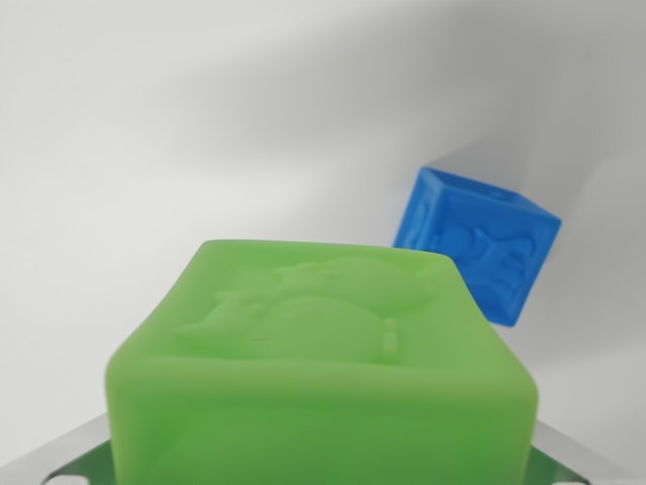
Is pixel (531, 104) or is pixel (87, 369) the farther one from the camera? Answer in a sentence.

My answer is pixel (87, 369).

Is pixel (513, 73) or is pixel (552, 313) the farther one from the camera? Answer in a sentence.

My answer is pixel (552, 313).

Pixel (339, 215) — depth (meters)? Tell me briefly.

About 0.267 meters from the camera.

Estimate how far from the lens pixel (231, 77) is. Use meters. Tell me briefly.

Approximately 0.247 meters.

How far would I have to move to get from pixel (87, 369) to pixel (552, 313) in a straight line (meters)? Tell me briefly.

Estimated: 0.264 meters.

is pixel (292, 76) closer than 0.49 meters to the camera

Yes.

